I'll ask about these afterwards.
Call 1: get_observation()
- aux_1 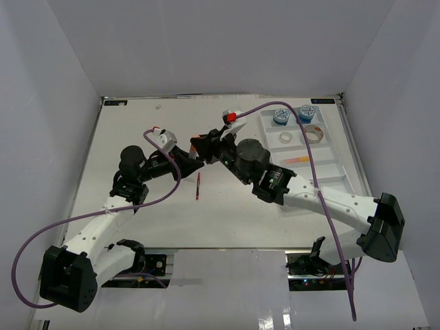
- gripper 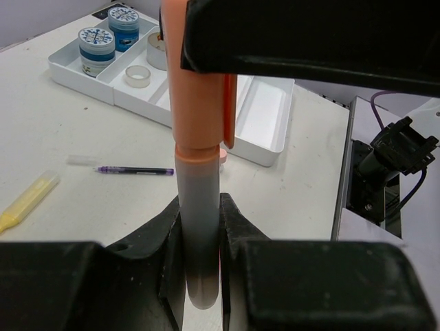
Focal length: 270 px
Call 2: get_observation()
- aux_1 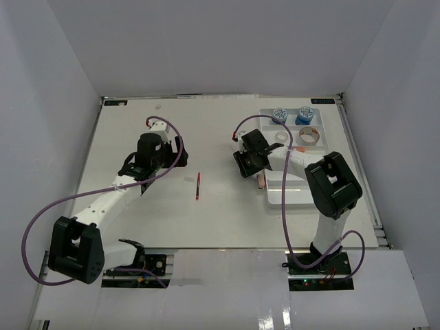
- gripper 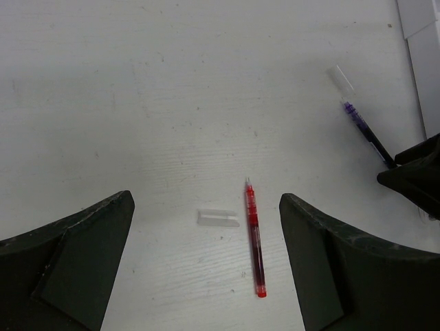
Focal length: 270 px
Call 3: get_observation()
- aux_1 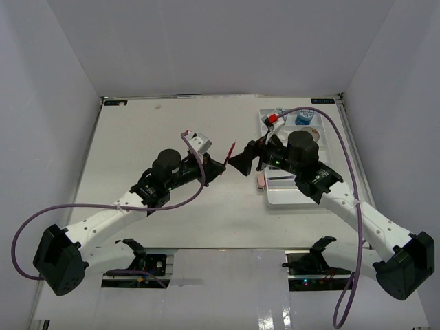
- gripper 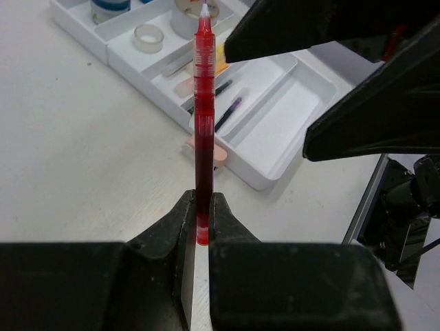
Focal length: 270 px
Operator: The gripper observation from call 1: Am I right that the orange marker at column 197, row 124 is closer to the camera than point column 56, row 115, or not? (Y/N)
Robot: Y
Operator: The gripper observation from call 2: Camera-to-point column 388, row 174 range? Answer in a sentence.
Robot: I'd say 30.4 cm.
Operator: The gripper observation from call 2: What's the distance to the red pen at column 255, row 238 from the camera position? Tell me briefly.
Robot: 28.3 cm from the camera.
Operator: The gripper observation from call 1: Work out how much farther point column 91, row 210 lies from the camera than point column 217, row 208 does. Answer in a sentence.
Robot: Depth difference is 27.9 cm.
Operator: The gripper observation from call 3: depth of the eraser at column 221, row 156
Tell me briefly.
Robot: Approximately 37.1 cm.
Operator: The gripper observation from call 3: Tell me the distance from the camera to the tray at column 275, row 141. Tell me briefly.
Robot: Close to 45.9 cm.
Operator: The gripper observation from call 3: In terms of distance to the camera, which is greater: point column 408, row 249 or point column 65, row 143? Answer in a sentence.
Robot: Point column 408, row 249 lies farther out.
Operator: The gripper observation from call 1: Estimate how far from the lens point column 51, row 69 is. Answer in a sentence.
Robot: It's roughly 47.9 cm from the lens.
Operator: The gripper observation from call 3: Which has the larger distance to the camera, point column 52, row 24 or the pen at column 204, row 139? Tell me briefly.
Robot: Point column 52, row 24.
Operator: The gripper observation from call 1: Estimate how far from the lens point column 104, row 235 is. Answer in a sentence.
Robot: That's 35.8 cm.
